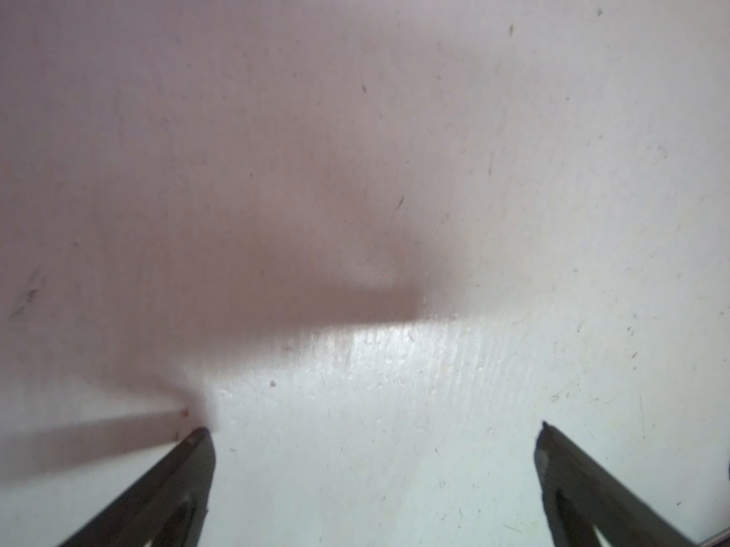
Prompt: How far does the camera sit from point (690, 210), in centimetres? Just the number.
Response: 15.1

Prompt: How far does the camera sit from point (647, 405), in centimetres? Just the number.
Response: 19.6

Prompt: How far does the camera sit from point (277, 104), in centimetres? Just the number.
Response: 8.0

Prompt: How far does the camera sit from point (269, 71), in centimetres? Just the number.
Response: 7.8

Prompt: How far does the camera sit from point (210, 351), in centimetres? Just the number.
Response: 9.6

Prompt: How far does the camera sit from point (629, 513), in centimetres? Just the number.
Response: 6.4

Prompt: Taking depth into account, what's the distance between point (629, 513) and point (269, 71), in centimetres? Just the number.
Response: 11.7

